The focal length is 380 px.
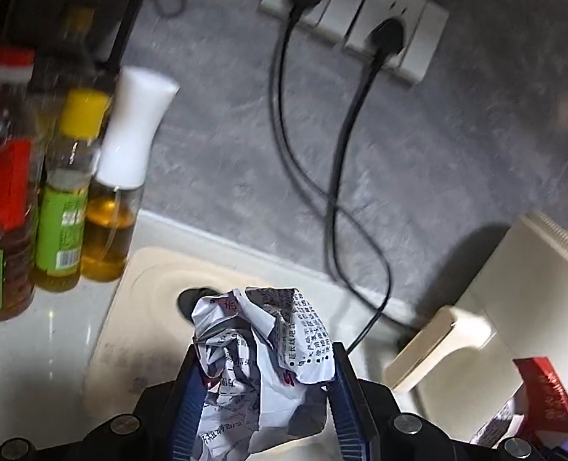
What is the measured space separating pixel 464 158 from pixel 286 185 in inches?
8.33

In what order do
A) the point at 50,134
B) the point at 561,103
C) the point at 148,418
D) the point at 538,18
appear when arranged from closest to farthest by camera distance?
the point at 148,418 < the point at 50,134 < the point at 538,18 < the point at 561,103

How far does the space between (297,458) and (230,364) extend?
223 millimetres

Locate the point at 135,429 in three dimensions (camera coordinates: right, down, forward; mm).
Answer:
(-31, 42, 68)

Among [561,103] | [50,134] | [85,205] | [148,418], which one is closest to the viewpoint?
[148,418]

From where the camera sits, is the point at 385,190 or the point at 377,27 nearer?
the point at 377,27

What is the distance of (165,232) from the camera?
0.410 metres

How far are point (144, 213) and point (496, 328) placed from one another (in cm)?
39.8

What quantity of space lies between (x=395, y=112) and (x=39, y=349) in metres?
0.406

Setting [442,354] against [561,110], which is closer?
[442,354]

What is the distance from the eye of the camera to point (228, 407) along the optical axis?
10.9 centimetres

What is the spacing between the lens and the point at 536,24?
12.96 inches

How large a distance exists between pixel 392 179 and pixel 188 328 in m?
0.268

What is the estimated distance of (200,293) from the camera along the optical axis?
1.142 ft

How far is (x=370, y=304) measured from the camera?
46.6 cm

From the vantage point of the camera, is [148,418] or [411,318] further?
[411,318]

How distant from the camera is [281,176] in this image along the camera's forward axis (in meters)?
0.404

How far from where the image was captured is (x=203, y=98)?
1.183 ft

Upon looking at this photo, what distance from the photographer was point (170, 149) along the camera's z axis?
38.2 cm

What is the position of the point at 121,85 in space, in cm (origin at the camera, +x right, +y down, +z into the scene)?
(-13.2, -12.3, 27.9)

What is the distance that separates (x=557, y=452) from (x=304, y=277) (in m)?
0.344

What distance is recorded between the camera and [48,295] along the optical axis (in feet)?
0.997

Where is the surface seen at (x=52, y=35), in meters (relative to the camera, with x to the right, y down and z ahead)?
(-0.194, -0.173, 0.249)
